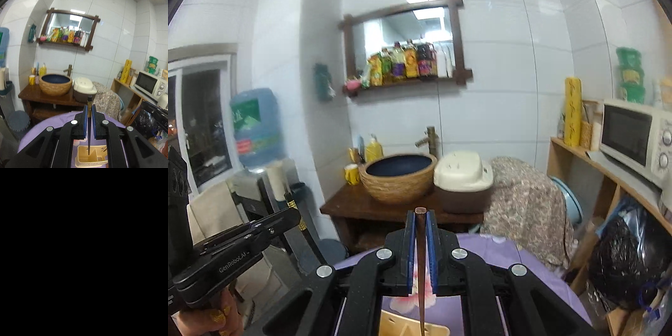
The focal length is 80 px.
Estimate how far from the lens the purple tablecloth @ (x=37, y=130) is.
[1] 7.4 centimetres
[2] 16.1 centimetres
[3] 34.8 centimetres
[4] 75.2 centimetres
=> [3] 34.8 centimetres
Compute the depth of the point at (x=132, y=74) in camera coordinates.
[1] 337.8 centimetres
[2] 101.7 centimetres
[3] 55.8 centimetres
[4] 185.3 centimetres
=> [2] 101.7 centimetres
Where along the depth axis is the point at (x=98, y=50), counting from the camera?
[1] 105.1 centimetres
[2] 34.4 centimetres
[3] 60.1 centimetres
[4] 183.7 centimetres
=> [1] 105.1 centimetres
Depth to the point at (x=147, y=49), please.
[1] 270.4 centimetres
[2] 145.8 centimetres
[3] 78.6 centimetres
=> [3] 78.6 centimetres
